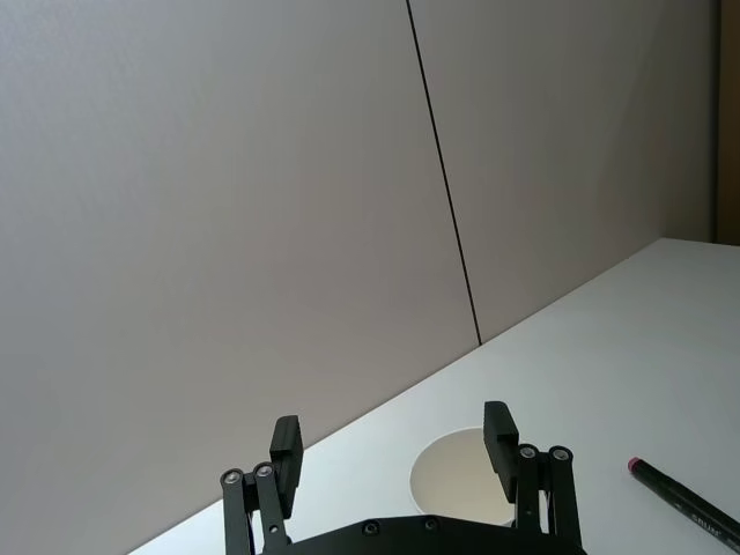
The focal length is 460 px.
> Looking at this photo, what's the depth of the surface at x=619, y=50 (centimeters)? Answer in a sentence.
The distance between the lens and the surface at x=619, y=50 is 67.3 centimeters.
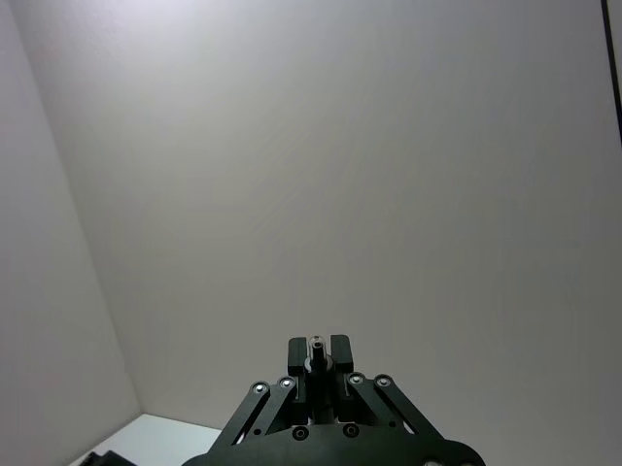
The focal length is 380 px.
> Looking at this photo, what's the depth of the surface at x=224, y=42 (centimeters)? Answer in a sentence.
The distance between the lens and the surface at x=224, y=42 is 50.6 centimeters.
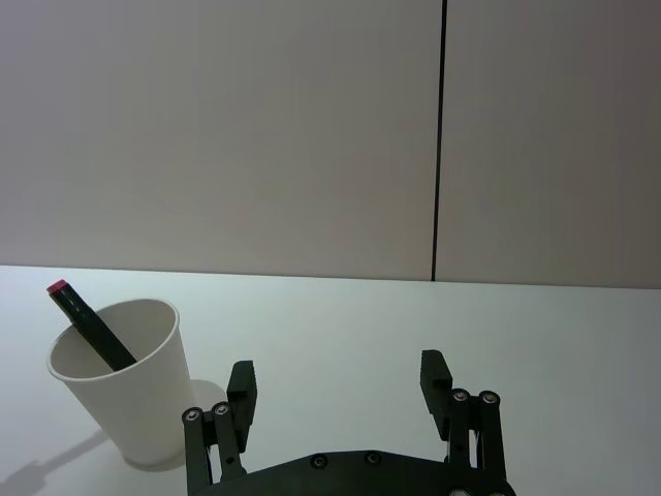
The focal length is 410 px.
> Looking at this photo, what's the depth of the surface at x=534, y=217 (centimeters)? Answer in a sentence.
The distance between the lens and the surface at x=534, y=217 is 44.4 centimeters.
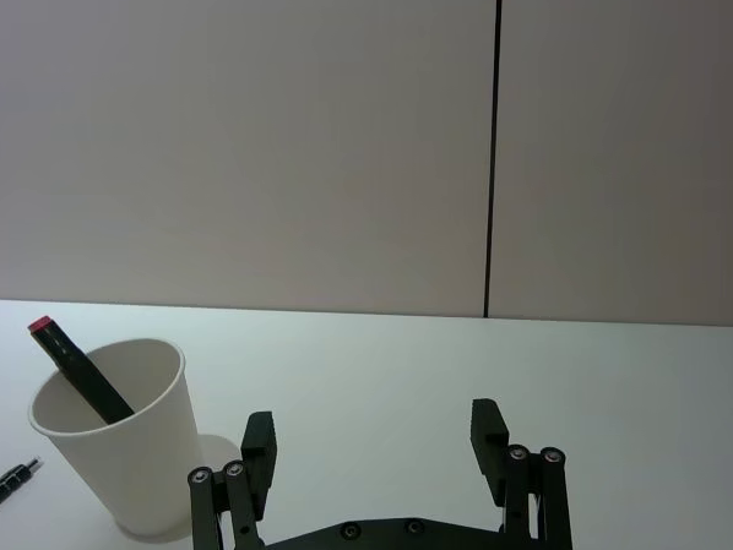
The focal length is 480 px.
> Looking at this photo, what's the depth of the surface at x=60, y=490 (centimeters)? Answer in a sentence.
The distance between the lens and the surface at x=60, y=490 is 36.8 centimeters.
